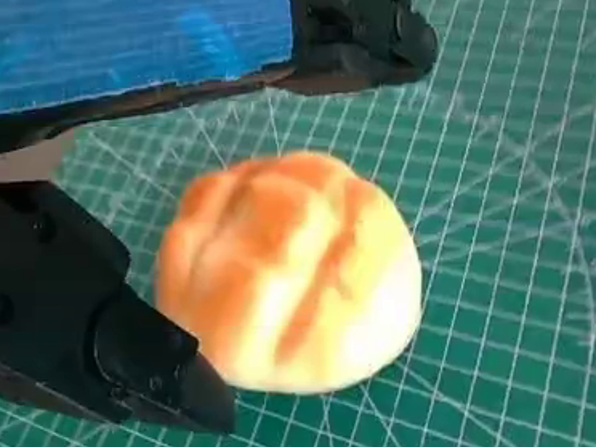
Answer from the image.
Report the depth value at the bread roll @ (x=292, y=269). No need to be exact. 17 cm.
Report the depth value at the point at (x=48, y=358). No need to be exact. 8 cm.
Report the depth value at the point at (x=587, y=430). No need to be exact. 17 cm.
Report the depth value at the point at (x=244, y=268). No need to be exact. 17 cm.
